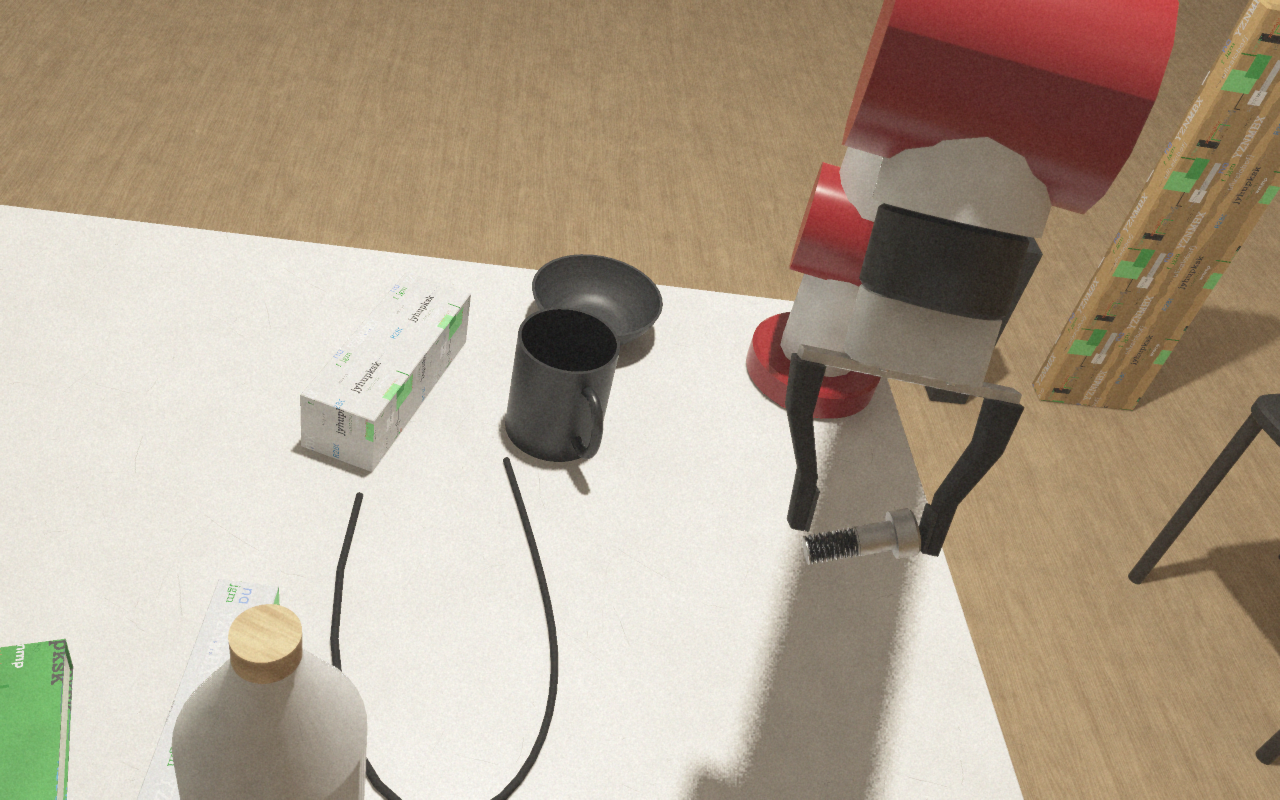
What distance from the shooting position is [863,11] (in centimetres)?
402.4

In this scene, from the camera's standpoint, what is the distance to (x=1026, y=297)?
2.795 metres

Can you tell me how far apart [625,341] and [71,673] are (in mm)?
570

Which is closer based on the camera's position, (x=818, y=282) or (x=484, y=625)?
(x=484, y=625)

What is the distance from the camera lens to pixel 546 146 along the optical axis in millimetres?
2901

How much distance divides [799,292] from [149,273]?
25.47 inches

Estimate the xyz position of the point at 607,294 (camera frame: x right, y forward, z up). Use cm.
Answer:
(-3.5, 119.5, 11.4)

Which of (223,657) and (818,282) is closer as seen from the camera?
(223,657)

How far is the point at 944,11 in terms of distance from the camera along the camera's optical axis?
46.4 cm

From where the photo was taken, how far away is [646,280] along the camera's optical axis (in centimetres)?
117.7

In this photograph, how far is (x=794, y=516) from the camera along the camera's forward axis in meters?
0.561

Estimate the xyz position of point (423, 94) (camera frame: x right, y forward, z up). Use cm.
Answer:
(-58.4, 298.1, 82.4)

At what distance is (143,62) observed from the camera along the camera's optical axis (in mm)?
2834

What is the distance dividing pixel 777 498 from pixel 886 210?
1.779ft

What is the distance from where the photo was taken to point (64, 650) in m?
0.749

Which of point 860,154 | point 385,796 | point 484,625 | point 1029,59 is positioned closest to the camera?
point 1029,59

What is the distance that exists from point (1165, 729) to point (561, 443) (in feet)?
4.578
